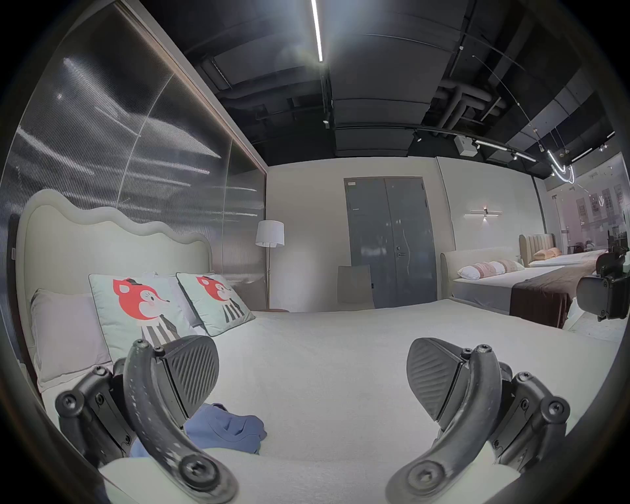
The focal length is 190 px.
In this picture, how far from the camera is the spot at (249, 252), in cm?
244.4
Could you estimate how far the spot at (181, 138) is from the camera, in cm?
113.0
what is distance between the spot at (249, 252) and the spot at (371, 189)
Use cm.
217.4
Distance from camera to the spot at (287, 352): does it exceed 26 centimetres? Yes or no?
yes
